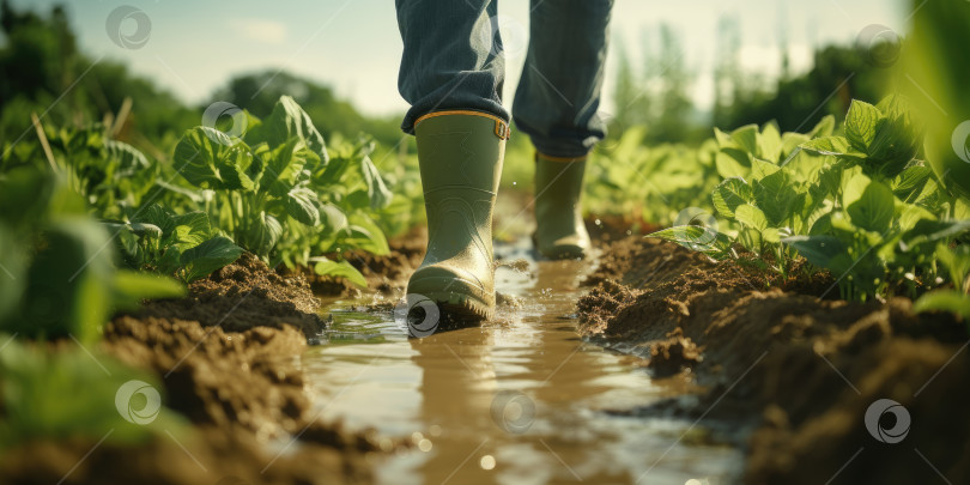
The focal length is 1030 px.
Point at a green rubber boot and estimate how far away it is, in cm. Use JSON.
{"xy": [458, 212], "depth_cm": 126.9}
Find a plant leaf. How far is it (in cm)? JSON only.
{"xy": [696, 238], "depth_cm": 115.6}
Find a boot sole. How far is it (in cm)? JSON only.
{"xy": [456, 302], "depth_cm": 116.5}
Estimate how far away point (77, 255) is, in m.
0.74
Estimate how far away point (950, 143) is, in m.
0.91
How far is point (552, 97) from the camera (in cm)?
174.7
